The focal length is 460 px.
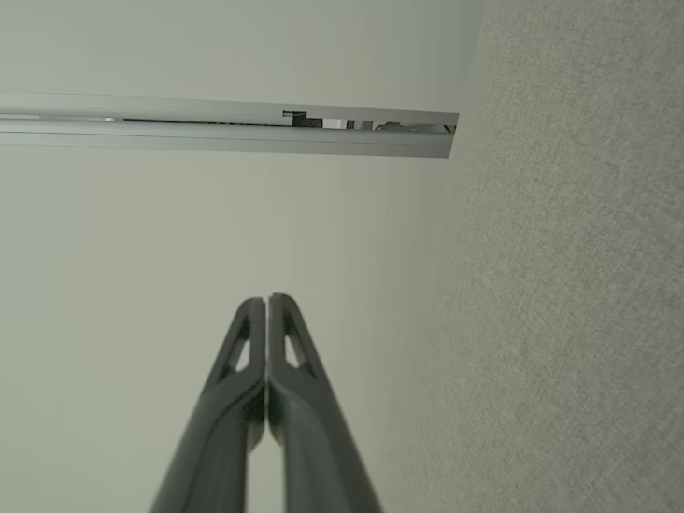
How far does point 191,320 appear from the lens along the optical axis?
2.544ft

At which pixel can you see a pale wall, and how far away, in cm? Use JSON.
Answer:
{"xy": [87, 289], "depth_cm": 70.8}

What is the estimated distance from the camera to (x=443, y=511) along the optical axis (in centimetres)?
37.0

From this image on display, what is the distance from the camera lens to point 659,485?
6.99 inches

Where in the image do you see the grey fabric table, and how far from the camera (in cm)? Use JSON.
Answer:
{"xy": [656, 268], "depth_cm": 18.7}

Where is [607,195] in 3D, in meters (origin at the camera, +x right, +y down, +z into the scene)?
(0.110, -0.025, 0.214)

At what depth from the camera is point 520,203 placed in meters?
0.28

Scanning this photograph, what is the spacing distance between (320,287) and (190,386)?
12.52 inches

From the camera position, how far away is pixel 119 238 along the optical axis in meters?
0.68

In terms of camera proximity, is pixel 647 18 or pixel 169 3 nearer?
pixel 647 18

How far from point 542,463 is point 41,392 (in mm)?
861

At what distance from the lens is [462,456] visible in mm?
341

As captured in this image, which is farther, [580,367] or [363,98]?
[363,98]

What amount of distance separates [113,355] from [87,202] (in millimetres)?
291

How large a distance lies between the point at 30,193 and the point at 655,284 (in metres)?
0.73

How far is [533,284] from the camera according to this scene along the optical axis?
0.858ft

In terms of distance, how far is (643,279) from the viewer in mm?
192

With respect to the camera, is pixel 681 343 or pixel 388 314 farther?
pixel 388 314

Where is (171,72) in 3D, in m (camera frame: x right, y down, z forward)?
(-0.233, -0.254, 0.609)
